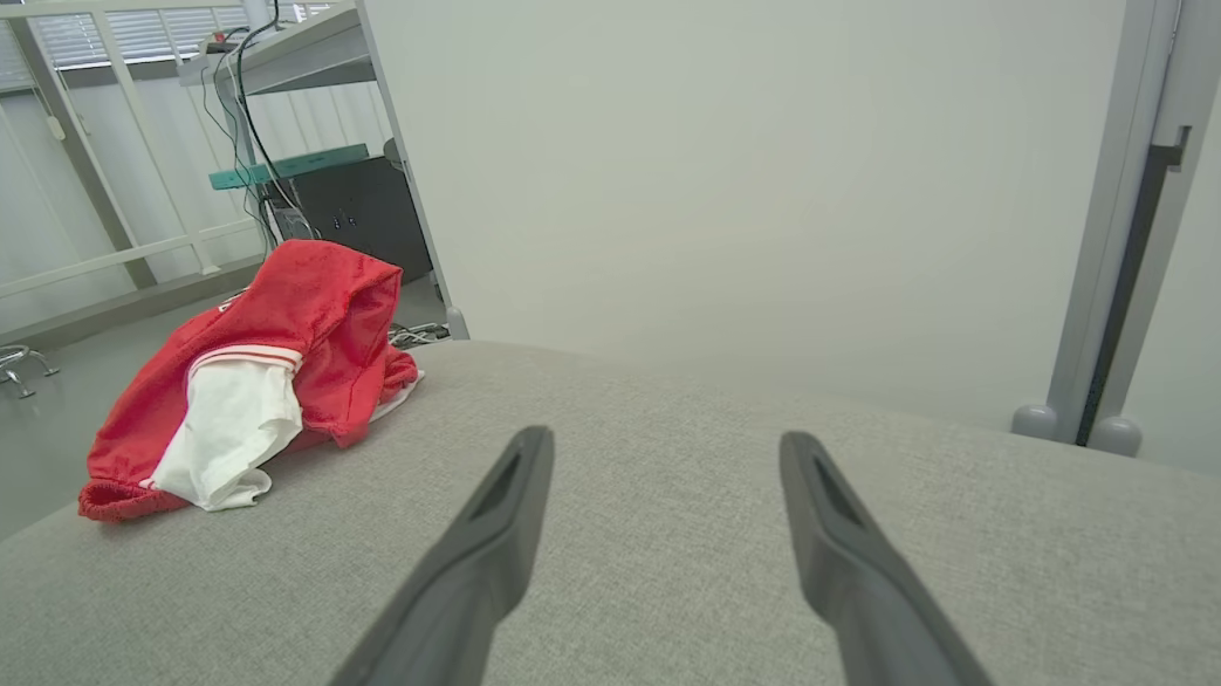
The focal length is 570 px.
max dimension of the white sleeve seen at <241, 423> ... 4 inches.
